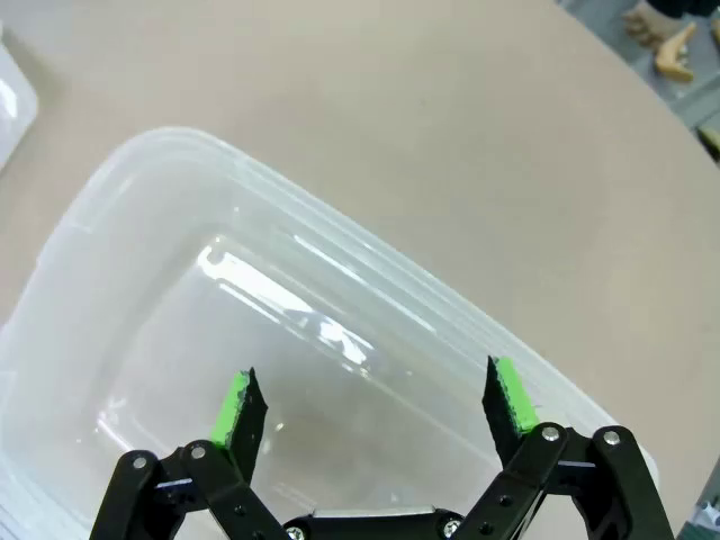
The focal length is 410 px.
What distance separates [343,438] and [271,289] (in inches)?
3.98

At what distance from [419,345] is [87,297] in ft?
0.716

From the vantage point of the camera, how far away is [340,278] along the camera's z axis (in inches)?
9.80

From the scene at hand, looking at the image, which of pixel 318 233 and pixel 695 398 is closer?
pixel 318 233

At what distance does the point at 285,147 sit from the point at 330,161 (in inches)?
1.21

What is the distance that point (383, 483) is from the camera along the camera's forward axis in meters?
0.238

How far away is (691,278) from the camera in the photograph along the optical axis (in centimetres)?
29.3

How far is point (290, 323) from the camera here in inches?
9.53

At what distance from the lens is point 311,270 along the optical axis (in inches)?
9.73

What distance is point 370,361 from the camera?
0.246 metres

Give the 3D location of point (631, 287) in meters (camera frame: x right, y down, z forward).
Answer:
(0.219, 0.008, 0.280)

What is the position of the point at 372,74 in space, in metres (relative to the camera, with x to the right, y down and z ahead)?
(0.009, -0.145, 0.268)

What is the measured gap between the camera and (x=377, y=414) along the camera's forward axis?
0.796ft

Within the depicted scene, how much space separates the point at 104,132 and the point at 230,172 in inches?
4.16

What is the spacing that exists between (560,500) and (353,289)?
0.738 feet

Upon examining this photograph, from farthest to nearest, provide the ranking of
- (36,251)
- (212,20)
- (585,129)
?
1. (585,129)
2. (212,20)
3. (36,251)

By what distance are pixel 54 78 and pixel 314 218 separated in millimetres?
253

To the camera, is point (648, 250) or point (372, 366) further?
point (648, 250)

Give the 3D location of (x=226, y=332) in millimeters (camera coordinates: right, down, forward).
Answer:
(-81, 33, 236)

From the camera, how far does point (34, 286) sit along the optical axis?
220 millimetres

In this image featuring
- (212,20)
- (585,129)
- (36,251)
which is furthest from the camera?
(585,129)

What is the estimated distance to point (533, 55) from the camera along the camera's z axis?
291mm
